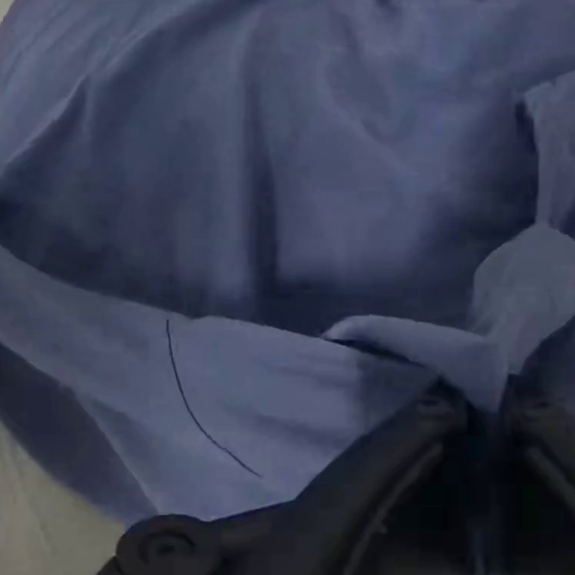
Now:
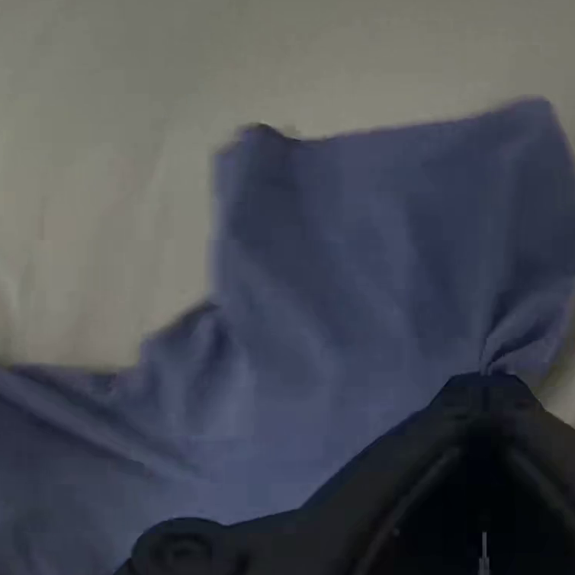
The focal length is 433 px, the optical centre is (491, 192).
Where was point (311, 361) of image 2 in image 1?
[372, 74]
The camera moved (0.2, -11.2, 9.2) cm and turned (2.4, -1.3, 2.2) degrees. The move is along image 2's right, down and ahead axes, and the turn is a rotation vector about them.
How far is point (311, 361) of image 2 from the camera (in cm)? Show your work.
In image 1: (372, 74)
Lens distortion: too large to triangulate
Depth ≈ 13.7 cm
